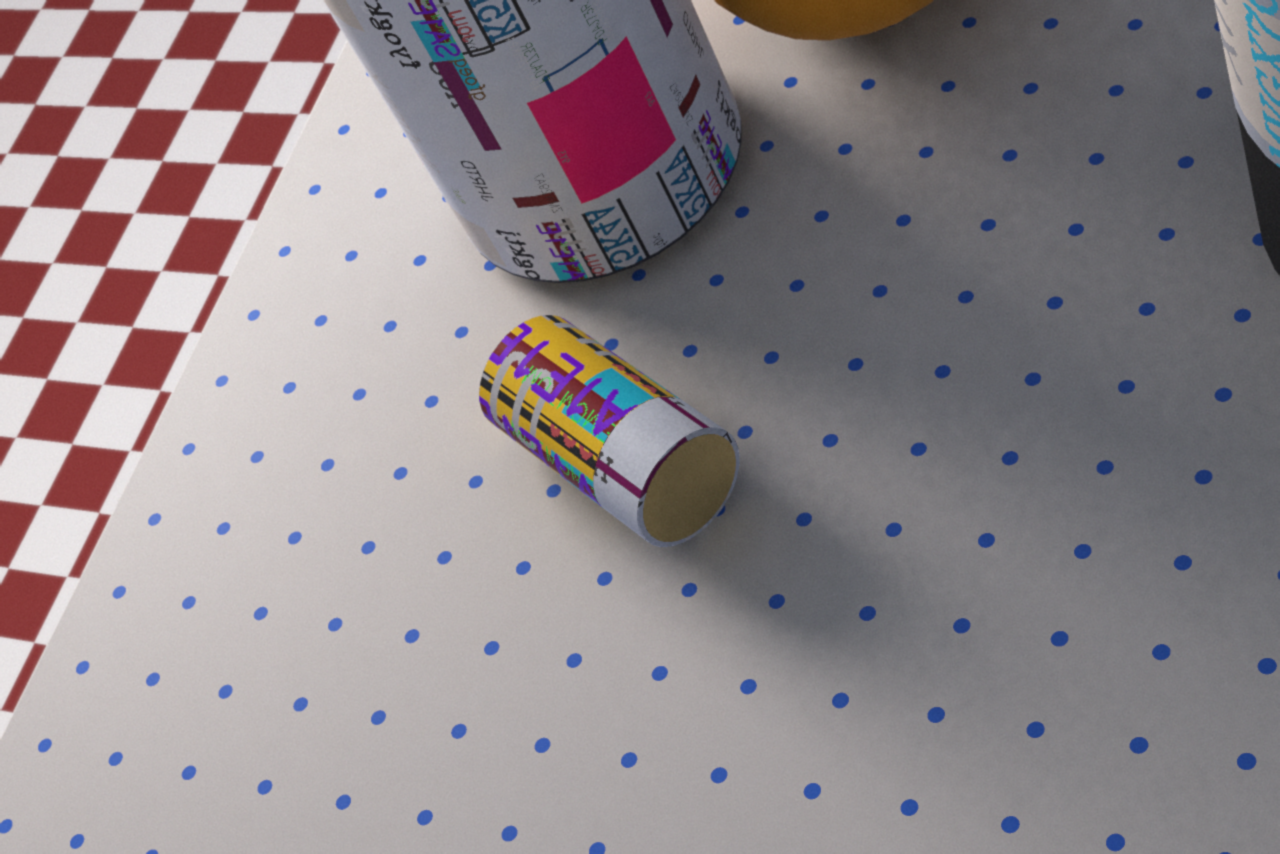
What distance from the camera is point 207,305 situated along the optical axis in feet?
5.041

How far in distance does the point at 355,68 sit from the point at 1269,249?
232 mm

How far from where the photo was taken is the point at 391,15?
440mm

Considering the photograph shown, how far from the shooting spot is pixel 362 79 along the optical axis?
56.7cm

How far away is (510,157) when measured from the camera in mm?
469

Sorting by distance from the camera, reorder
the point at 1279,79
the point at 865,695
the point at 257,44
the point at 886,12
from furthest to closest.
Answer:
the point at 257,44 > the point at 886,12 > the point at 865,695 > the point at 1279,79

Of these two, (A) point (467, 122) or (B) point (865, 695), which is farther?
(A) point (467, 122)

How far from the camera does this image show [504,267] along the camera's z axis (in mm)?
508

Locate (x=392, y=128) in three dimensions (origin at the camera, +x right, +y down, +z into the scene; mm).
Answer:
(-58, -70, 554)

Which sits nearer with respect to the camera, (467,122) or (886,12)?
(467,122)

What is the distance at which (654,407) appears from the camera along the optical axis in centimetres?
44.7

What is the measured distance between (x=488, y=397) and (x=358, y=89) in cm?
12.8

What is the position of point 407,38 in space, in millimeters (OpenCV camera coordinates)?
(-44, -73, 445)

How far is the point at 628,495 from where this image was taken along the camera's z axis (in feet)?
1.450

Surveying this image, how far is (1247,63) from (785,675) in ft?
0.447

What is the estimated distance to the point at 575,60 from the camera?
0.453 meters

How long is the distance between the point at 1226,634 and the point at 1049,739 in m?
0.036

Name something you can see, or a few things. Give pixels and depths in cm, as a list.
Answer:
- battery [609, 430]: 44.7 cm
